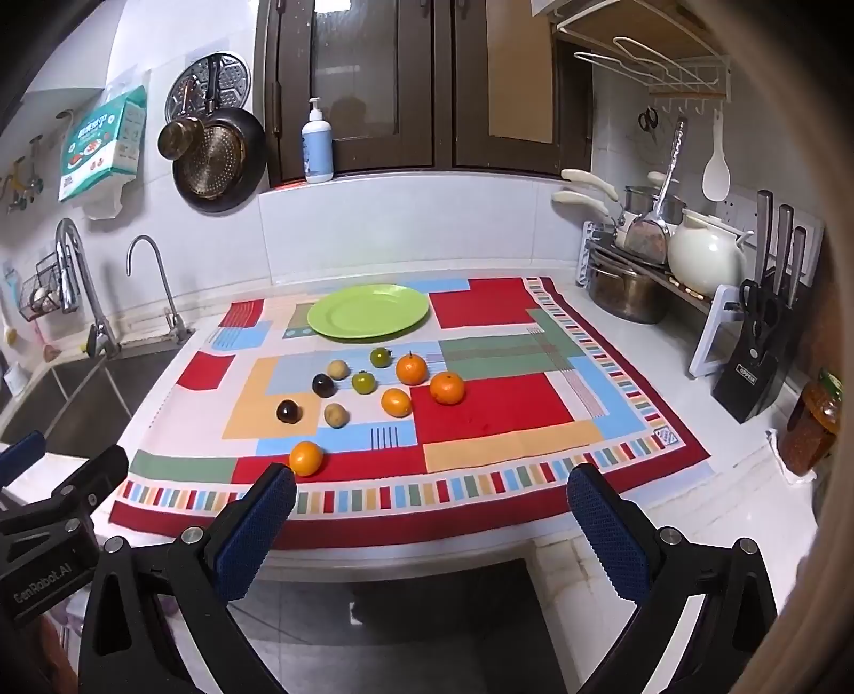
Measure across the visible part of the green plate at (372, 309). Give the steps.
Actual size ≈ 22.0 cm
Opposite edges: (307, 319), (428, 303)
Apparent size = √((428 − 307)² + (319 − 303)²) = 122 px
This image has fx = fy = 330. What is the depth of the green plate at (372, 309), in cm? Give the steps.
Depth = focal length × actual size / apparent size = 330 × 22.0 / 122 = 59.5 cm
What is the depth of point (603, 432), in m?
0.345
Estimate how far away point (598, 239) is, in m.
0.641
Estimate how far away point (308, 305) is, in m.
0.637
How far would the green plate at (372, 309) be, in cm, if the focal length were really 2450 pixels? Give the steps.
Depth = focal length × actual size / apparent size = 2450 × 22.0 / 122 = 441.8 cm
